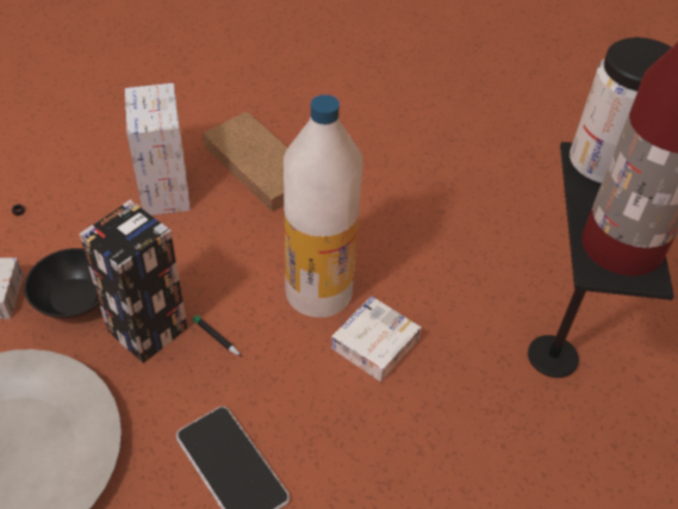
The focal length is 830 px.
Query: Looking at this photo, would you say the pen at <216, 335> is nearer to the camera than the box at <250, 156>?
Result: Yep
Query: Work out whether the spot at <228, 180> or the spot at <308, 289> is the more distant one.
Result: spot at <228, 180>
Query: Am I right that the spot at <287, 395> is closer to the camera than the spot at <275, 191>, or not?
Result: Yep
